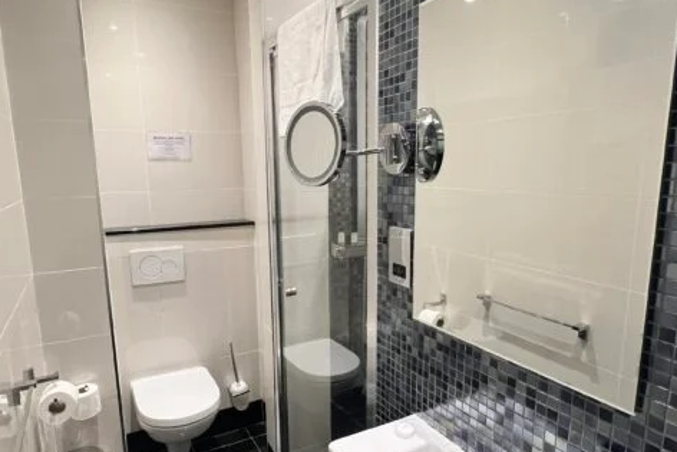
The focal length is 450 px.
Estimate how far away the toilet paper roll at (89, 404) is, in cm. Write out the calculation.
Edges: (90, 382), (87, 420)
True size parallel to the image plane ≈ 16.7 cm
Apparent size = sqrt((90 - 87)^2 + (420 - 382)^2) = 38 px
Depth = focal length * true size / apparent size = 450 * 16.7 / 38 = 197.8 cm
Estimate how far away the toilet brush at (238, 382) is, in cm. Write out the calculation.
Edges: (229, 343), (244, 410)
True size parallel to the image plane ≈ 38.3 cm
Apparent size = sqrt((244 - 229)^2 + (410 - 343)^2) = 69 px
Depth = focal length * true size / apparent size = 450 * 38.3 / 69 = 249.8 cm
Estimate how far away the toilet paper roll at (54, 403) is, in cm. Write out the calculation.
Edges: (56, 380), (56, 427)
True size parallel to the image plane ≈ 19.1 cm
Apparent size = 427 - 380 = 47 px
Depth = focal length * true size / apparent size = 450 * 19.1 / 47 = 182.9 cm
